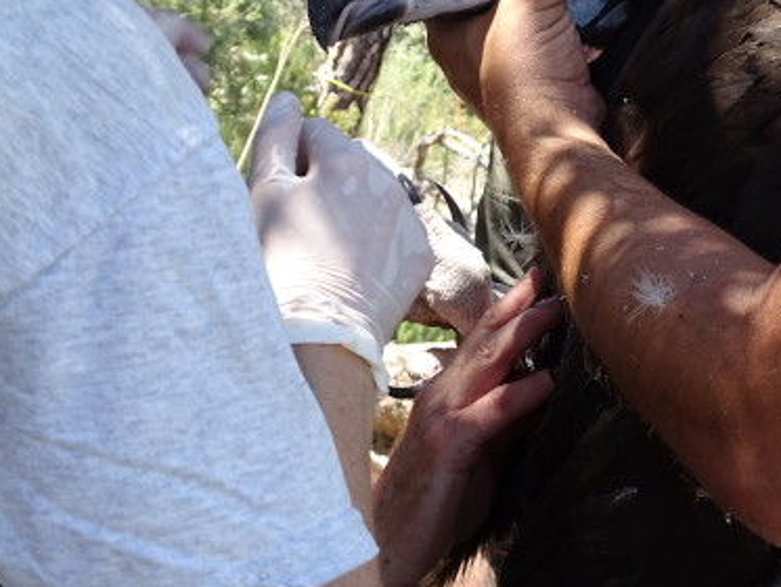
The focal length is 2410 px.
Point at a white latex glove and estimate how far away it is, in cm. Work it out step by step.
Position in the image: (333, 233)
Edges: (279, 93), (388, 384)
Size in the image = sqrt((388 - 279)**2 + (384 - 93)**2) = 311 px
Actual size ~ 16.5 cm
Depth = focal length * actual size / size in the image = 2410 * 16.5 / 311 = 127.9 cm
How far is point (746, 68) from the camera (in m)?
1.440
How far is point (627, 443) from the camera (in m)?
1.469
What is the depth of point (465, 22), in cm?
161.4
